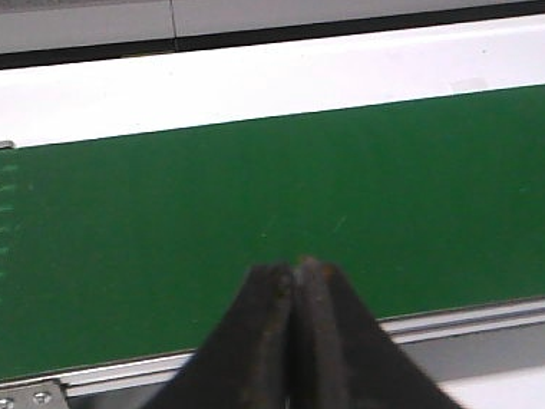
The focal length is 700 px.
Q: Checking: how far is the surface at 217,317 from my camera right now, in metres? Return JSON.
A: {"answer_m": 0.335}
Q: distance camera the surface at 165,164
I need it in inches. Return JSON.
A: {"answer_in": 15.8}
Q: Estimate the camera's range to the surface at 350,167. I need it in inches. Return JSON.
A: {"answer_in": 15.6}
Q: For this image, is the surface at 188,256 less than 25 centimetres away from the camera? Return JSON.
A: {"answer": false}
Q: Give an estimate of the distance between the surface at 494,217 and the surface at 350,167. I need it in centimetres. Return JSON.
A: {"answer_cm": 8.2}
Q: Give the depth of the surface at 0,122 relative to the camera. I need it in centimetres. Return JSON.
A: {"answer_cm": 52.8}
